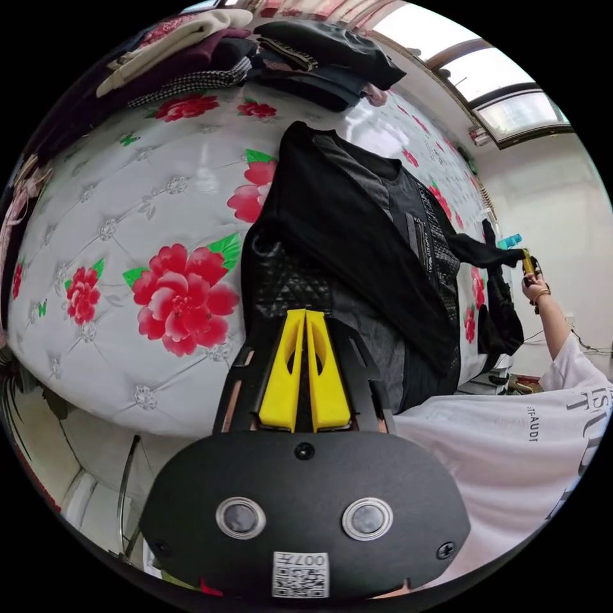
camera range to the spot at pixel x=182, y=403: 14.4cm
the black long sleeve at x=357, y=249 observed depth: 21.2cm
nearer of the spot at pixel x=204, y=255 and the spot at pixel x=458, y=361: The spot at pixel x=204, y=255
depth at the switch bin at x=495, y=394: Switch bin not found
